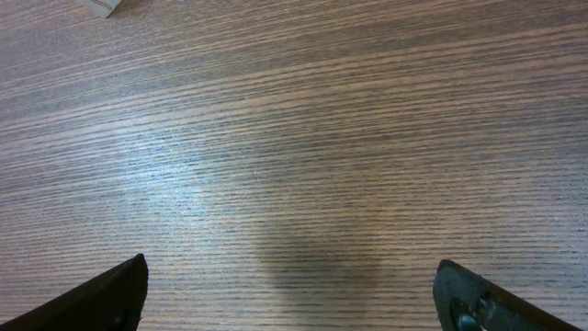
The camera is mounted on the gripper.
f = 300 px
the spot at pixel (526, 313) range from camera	6.1 centimetres.
